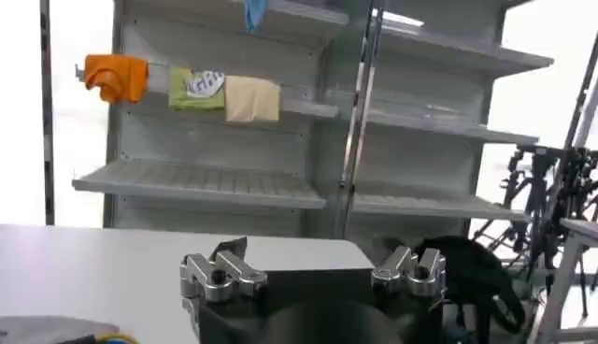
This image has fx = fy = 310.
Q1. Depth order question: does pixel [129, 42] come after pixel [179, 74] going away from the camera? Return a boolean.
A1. true

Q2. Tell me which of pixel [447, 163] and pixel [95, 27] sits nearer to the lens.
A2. pixel [95, 27]

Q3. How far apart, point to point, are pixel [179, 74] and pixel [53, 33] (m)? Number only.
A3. 0.91

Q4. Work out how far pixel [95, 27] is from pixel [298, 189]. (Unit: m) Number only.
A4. 1.25

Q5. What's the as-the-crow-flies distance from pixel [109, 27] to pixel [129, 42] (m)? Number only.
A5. 0.24

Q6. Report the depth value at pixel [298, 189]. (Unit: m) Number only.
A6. 1.35

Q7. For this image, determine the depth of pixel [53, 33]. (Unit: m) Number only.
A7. 1.45

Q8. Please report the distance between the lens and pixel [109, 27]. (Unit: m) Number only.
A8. 1.47

